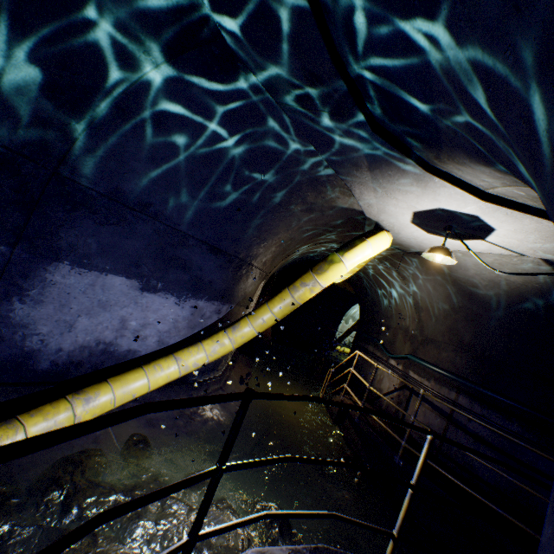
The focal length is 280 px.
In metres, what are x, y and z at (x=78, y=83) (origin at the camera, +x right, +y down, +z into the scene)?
(-1.89, -1.84, 2.64)

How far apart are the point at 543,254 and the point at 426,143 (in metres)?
2.70

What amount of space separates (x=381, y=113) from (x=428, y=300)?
17.7ft

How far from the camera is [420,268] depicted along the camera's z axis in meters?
6.37

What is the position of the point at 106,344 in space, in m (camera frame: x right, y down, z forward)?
(-2.48, 0.99, 4.02)

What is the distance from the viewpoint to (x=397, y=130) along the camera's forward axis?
2736mm

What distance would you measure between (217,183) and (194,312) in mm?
2219

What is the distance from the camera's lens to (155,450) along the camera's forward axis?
3.94 m

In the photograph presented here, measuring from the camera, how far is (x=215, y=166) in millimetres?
3848

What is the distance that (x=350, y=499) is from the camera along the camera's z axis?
487 centimetres

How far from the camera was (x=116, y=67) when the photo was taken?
8.67 feet

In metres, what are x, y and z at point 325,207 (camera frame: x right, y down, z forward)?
(0.88, -1.25, 4.97)

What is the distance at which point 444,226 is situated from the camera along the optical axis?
13.6 feet

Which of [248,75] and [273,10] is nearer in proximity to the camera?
[273,10]

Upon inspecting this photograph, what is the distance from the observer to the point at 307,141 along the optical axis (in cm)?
353

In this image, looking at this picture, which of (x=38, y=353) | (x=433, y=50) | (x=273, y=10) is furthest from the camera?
(x=38, y=353)

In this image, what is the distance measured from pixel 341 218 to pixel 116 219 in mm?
3869

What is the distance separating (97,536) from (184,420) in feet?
7.38

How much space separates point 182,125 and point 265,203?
5.58 feet

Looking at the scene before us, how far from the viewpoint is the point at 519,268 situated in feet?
14.7

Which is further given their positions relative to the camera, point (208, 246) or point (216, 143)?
point (208, 246)

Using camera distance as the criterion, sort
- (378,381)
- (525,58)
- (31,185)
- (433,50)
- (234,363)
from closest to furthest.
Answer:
(525,58)
(433,50)
(31,185)
(234,363)
(378,381)

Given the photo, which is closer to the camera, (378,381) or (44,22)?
(44,22)
